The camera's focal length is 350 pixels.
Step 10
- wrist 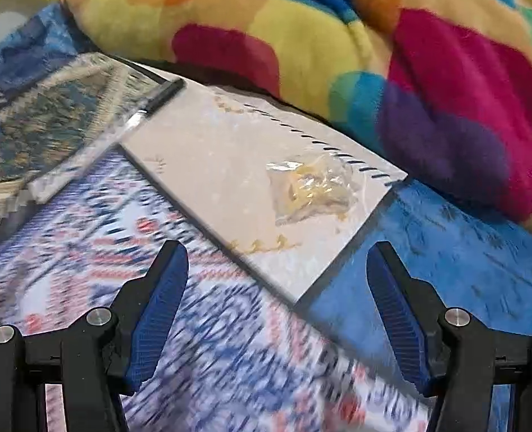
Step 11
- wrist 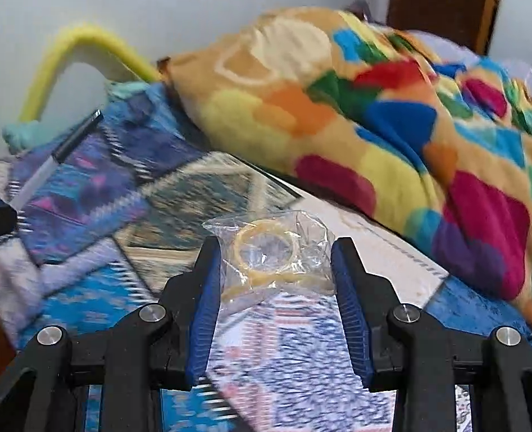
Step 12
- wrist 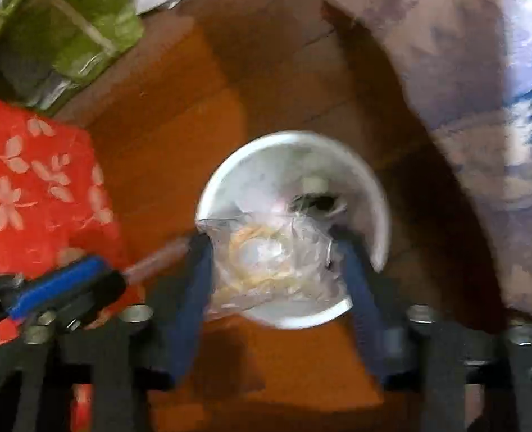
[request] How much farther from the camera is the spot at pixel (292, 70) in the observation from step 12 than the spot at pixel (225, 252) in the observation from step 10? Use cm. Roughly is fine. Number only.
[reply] 32
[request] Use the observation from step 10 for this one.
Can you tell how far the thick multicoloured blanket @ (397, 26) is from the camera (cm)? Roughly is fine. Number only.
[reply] 24
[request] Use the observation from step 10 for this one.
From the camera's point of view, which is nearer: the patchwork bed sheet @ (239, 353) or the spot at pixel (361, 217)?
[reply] patchwork bed sheet @ (239, 353)
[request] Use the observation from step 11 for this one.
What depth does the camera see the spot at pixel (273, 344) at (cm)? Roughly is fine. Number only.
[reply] 34
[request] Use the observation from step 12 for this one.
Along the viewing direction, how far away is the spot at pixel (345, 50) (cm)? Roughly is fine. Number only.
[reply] 50
